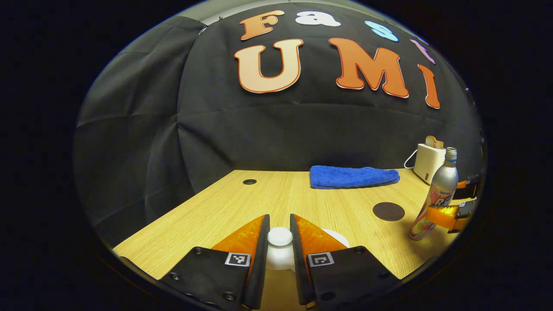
- What's the distance from my viewpoint to the spot at column 259, row 165 (cm)?
= 64.6
- distance from camera to the spot at column 300, row 204 (cm)?
= 37.6
- What's the spatial distance between the spot at column 300, row 204 and the spot at column 291, row 148 (cm)?
= 29.4
- Estimate depth: the spot at column 268, row 59. Answer in cm.
= 46.3
- I wonder if the spot at column 201, row 237 is further away from the camera than the spot at column 390, row 194.
= no
- Taking 30 cm as the threshold, is the spot at column 291, row 148 beyond it from the camera?
= yes
